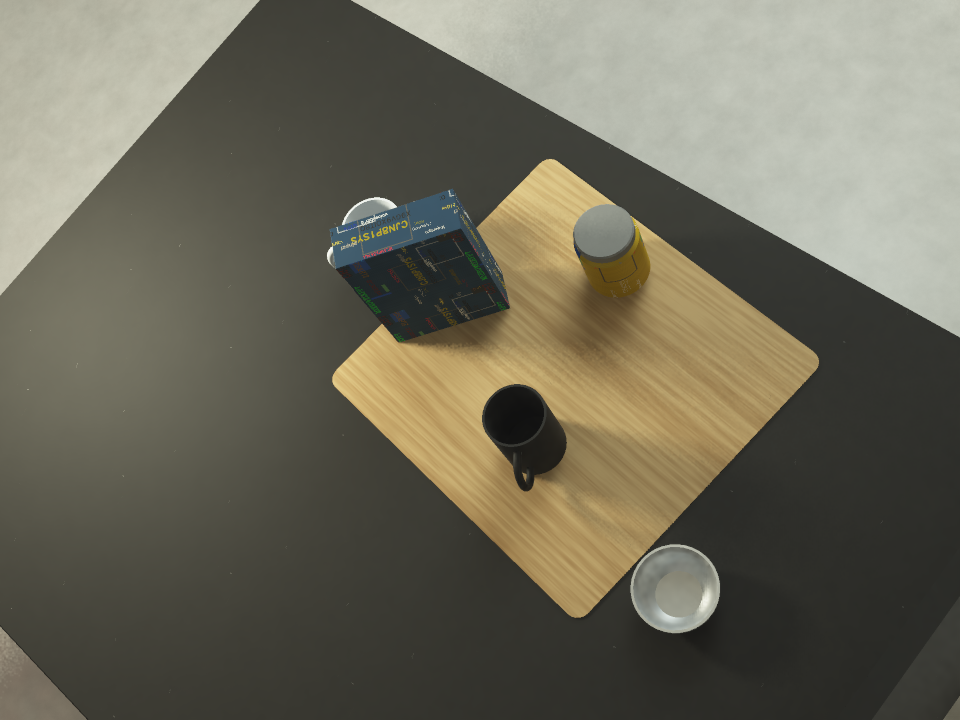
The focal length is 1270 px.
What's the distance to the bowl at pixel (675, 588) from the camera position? 147 centimetres
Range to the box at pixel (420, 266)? 153 centimetres
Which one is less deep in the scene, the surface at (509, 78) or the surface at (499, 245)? the surface at (499, 245)
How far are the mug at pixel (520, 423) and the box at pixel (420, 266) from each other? 24 centimetres
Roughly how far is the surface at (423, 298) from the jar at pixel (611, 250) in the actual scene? 25 centimetres
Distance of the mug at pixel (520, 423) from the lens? 160 centimetres
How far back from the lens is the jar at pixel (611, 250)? 154 centimetres
